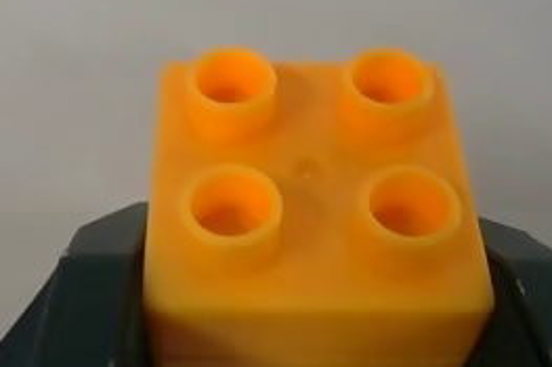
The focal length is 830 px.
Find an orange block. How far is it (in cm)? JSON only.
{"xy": [317, 252], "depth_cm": 7.6}
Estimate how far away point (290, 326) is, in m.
0.074
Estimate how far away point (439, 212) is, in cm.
7.6
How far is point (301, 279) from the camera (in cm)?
7.4
